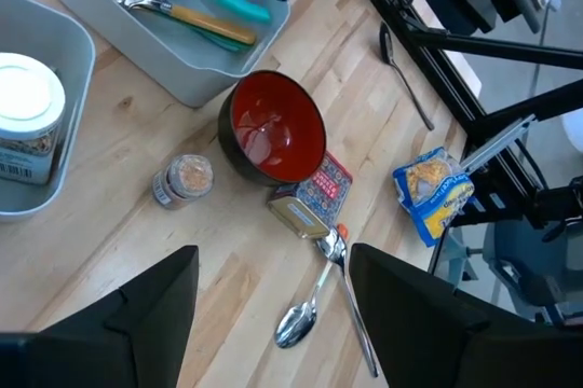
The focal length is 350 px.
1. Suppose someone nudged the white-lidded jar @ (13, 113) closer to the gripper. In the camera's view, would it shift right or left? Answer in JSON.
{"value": "right"}
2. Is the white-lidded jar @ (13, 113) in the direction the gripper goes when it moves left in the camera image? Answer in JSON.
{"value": "yes"}
